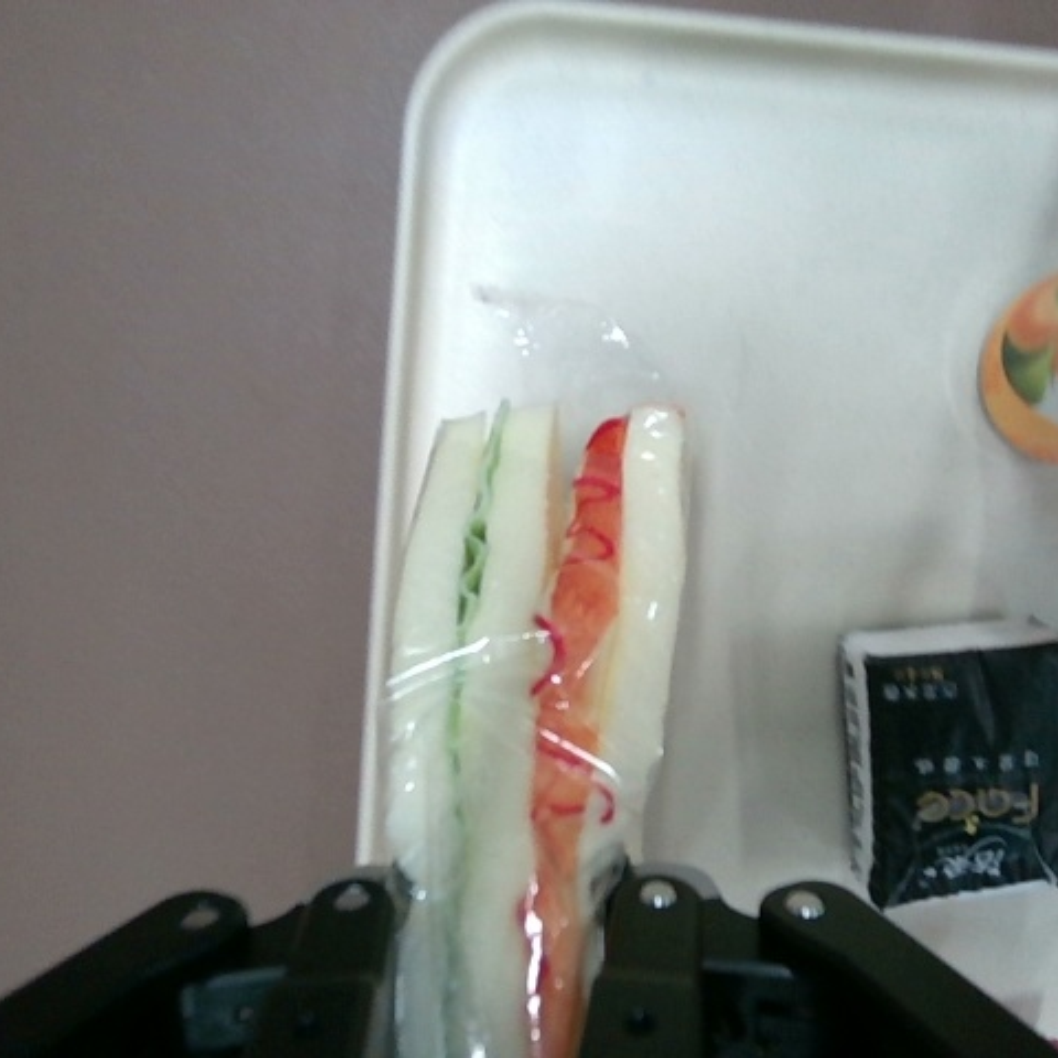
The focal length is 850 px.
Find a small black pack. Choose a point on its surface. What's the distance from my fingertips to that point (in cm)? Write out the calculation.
Where the fingertips would meet: at (527, 822), depth ≈ 15.5 cm
Small black pack: at (962, 757), depth ≈ 21.1 cm
Forward = object depth − fingertip depth = 21.1 − 15.5 = 5.6 cm
Right of the fingertips ≈ 10.5 cm
Down from the fingertips ≈ 0.3 cm
Total distance = √(forward² + right² + down²) = √(5.6² + 10.5² + 0.3²) = 11.9 cm
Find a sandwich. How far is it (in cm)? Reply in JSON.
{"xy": [538, 730], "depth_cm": 13.2}
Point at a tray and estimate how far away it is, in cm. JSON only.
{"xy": [530, 133], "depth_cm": 21.7}
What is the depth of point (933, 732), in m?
0.210
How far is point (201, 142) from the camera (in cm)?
22.2
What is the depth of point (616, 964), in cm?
9.1
